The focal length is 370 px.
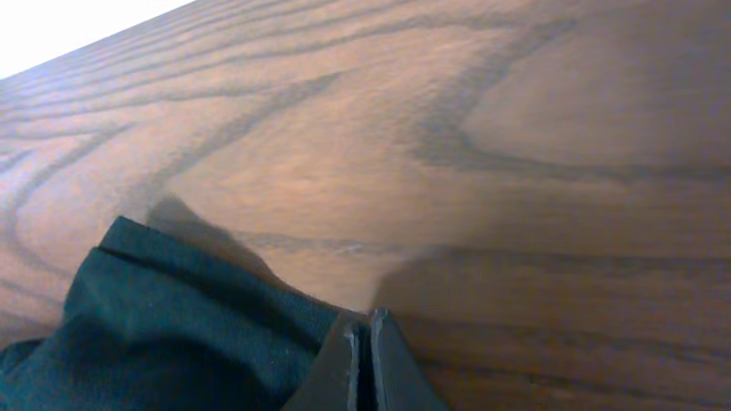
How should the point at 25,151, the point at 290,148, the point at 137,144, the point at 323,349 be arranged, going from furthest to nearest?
the point at 25,151, the point at 137,144, the point at 290,148, the point at 323,349

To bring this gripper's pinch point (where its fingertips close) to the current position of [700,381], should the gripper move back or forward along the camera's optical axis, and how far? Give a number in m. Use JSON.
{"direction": "back", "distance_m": 0.020}

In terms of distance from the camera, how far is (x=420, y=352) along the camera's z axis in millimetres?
98

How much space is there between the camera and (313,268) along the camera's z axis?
118 mm

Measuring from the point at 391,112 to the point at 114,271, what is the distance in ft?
0.39

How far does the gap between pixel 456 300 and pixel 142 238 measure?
0.388 feet

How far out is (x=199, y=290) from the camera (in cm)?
12.8

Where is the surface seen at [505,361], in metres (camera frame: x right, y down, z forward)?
(0.035, 0.038, 0.090)

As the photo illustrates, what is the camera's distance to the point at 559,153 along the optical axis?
9.6 centimetres

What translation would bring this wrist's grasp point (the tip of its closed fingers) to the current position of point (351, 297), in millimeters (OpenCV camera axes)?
(-3, -7, 16)

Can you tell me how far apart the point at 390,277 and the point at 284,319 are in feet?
0.12

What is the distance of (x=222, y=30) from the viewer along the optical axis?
0.17 metres

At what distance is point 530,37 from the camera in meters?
0.11

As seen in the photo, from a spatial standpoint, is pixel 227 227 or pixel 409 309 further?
pixel 227 227

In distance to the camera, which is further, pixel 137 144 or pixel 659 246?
pixel 137 144

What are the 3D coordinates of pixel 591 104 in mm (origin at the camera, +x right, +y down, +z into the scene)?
(60, -26, 96)

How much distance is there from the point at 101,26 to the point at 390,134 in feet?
0.63

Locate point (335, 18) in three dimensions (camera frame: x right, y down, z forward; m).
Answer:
(-0.010, -0.071, 0.141)

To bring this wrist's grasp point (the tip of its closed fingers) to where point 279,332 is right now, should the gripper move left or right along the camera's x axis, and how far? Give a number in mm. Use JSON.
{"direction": "left", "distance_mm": 25}

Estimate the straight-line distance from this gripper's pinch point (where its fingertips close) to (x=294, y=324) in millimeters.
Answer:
27

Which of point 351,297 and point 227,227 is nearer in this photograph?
point 351,297

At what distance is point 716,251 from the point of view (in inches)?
3.10

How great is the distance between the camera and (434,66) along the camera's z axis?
0.12 metres

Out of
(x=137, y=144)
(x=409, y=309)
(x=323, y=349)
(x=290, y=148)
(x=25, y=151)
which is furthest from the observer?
(x=25, y=151)

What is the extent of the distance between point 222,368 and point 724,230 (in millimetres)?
137

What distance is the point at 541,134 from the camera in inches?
3.91

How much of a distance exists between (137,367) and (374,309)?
0.275ft
